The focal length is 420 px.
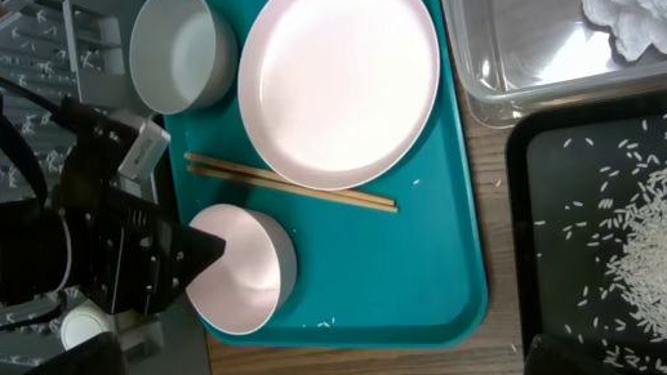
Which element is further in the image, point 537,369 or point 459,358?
point 459,358

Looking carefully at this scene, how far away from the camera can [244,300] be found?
41.3cm

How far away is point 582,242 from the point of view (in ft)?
0.936

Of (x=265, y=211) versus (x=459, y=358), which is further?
(x=265, y=211)

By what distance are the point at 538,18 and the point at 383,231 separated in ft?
0.623

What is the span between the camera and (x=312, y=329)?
1.274 feet

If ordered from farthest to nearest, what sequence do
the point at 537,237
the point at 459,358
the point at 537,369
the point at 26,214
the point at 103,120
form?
the point at 459,358 → the point at 537,237 → the point at 103,120 → the point at 26,214 → the point at 537,369

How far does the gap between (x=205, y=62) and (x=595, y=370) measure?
1.417ft

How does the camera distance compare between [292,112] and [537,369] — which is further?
[292,112]

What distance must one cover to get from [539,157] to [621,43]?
0.268ft

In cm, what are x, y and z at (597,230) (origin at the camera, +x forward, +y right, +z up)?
(28.1, 17.6, -2.9)

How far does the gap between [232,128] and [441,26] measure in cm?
21.9

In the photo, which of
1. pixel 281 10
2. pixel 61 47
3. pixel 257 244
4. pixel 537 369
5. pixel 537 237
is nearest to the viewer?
pixel 537 369

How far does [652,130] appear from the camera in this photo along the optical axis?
0.265 metres

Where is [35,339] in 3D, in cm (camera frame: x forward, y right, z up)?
(55.7, -41.3, -21.1)

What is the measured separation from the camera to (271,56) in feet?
1.260

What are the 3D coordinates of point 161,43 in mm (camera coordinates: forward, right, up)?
(438, -180, 151)

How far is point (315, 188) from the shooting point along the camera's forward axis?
14.06 inches

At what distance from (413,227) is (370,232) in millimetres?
38

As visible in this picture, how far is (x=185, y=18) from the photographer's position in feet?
1.411

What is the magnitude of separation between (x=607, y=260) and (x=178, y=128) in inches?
15.96

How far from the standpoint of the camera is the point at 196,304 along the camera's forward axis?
0.396m

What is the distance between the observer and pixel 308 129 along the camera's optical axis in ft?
1.233
